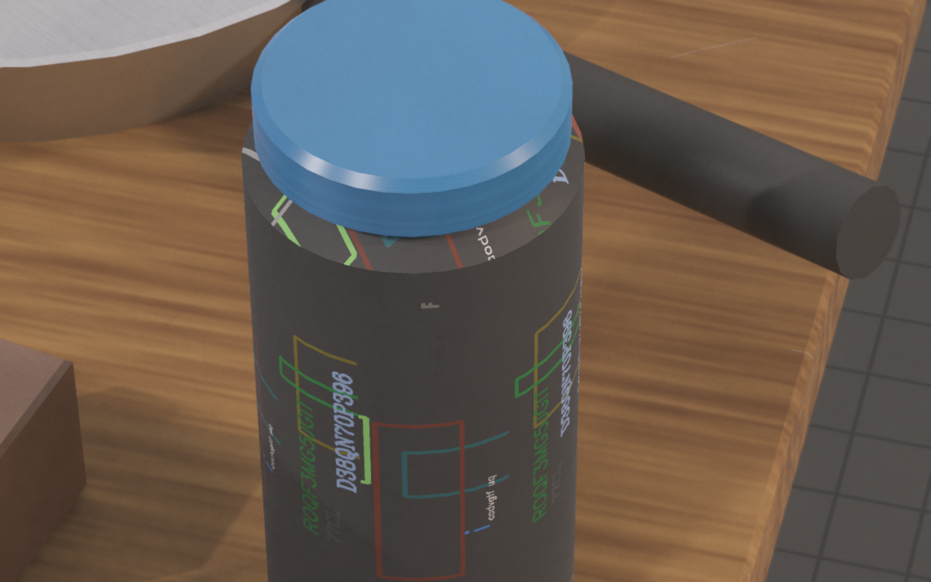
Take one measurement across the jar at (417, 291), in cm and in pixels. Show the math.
Actual size ≈ 6.6 cm
Endpoints: (249, 291), (580, 291)
Size in pixels = 580 − 249 = 331 px
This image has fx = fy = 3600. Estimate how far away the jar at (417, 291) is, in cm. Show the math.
Depth = focal length × actual size ÷ size in pixels = 3600 × 6.6 ÷ 331 = 71.8 cm
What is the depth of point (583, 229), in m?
0.881
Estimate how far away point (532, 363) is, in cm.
71.1
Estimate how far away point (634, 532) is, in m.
0.809
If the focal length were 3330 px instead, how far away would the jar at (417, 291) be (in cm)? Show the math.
Depth = focal length × actual size ÷ size in pixels = 3330 × 6.6 ÷ 331 = 66.4 cm
